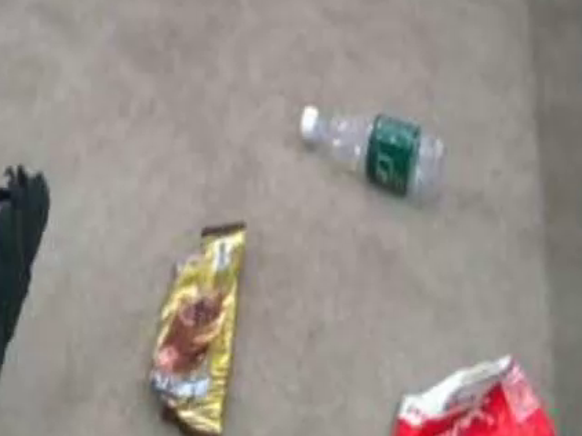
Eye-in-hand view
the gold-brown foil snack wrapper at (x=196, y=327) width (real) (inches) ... 2.8
